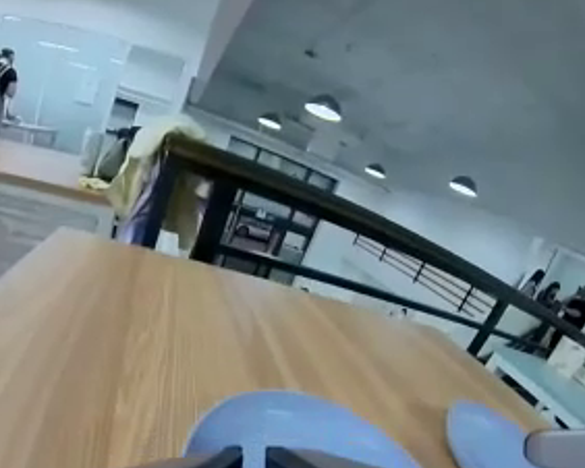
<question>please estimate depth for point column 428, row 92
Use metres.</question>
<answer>4.595 meters</answer>
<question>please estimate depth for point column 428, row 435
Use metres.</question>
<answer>0.376 meters</answer>
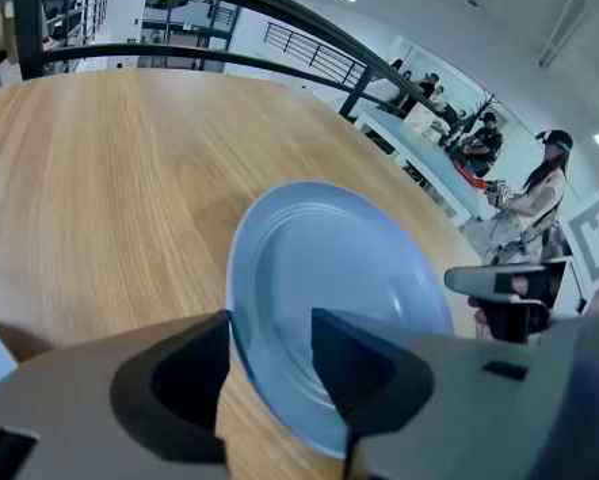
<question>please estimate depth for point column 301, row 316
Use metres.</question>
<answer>0.142 meters</answer>
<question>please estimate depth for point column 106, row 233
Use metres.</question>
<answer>0.122 meters</answer>
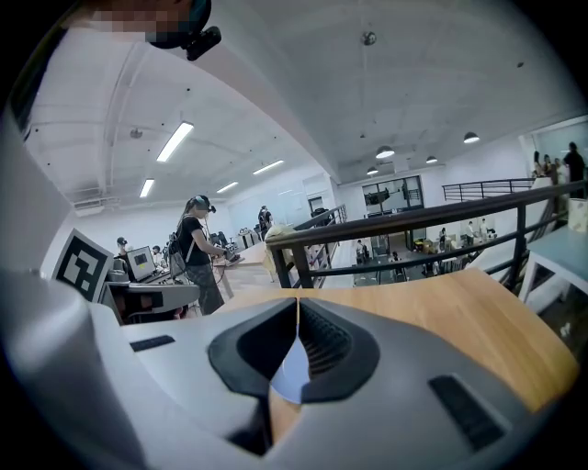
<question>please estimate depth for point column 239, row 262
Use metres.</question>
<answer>1.397 meters</answer>
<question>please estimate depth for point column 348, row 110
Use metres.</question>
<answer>2.602 meters</answer>
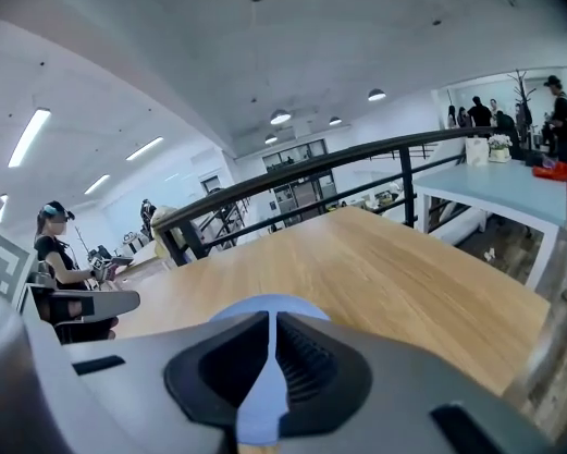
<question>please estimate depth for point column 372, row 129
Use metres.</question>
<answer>5.261 meters</answer>
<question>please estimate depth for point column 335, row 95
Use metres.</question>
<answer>4.710 meters</answer>
